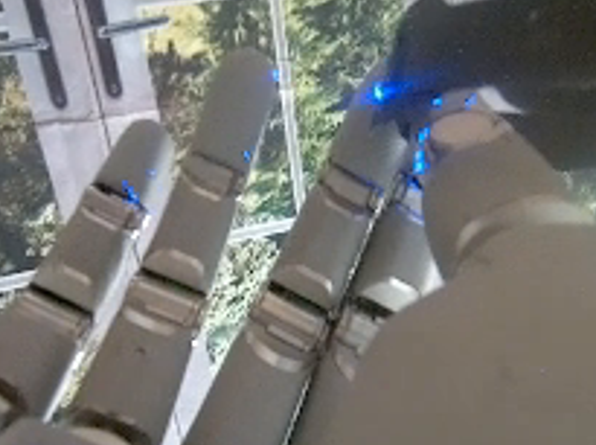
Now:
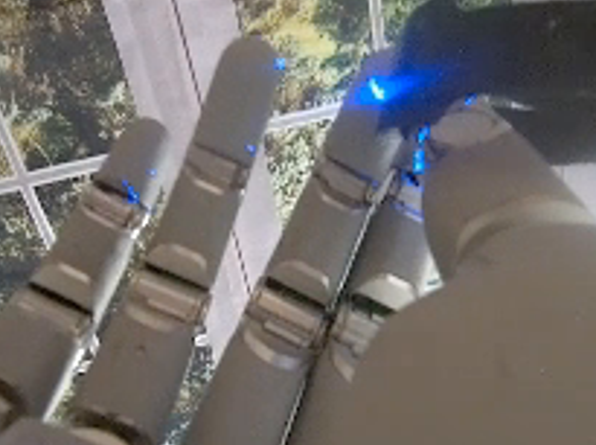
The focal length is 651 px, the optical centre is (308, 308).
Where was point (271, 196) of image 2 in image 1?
hidden
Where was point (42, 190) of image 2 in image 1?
out of view
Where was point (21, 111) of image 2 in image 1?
out of view
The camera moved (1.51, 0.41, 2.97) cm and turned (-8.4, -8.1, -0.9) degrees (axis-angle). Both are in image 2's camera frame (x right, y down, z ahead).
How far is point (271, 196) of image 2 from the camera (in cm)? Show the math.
In image 1: hidden, so can't triangulate
Depth ≈ 60.9 cm
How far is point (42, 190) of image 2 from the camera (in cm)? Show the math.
In image 1: out of view, so can't triangulate
Depth ≈ 58.2 cm
